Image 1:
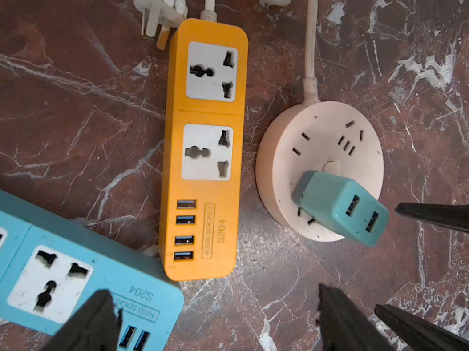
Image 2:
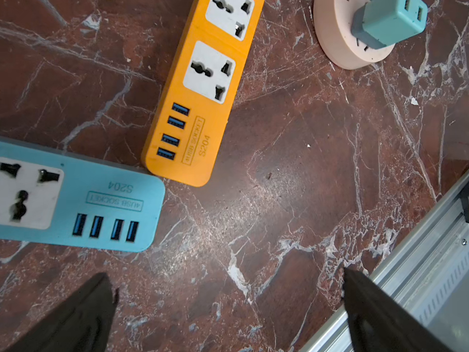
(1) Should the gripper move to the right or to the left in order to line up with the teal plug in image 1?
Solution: right
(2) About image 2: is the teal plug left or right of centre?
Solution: right
